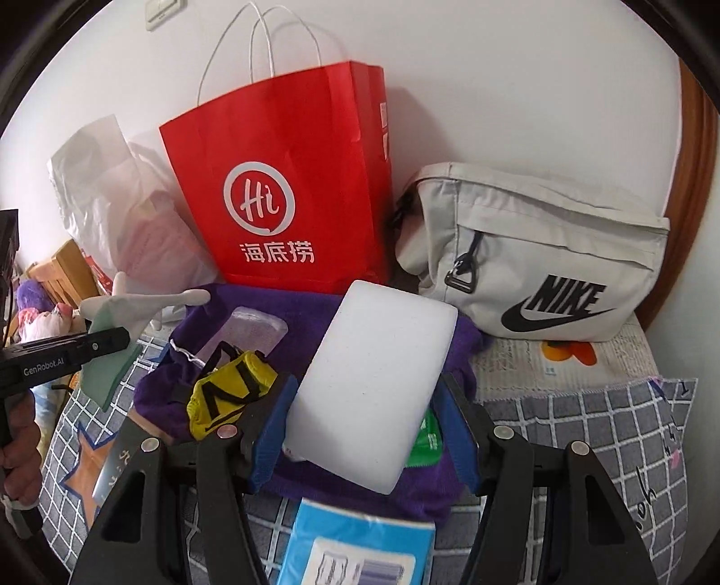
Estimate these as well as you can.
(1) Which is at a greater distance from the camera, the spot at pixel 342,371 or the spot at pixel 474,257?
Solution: the spot at pixel 474,257
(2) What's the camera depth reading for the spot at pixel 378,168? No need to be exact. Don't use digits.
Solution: two hundred forty-seven millimetres
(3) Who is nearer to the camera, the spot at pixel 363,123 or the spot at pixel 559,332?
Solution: the spot at pixel 363,123
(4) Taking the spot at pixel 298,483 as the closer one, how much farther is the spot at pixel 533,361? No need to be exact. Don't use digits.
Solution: eighty-nine millimetres
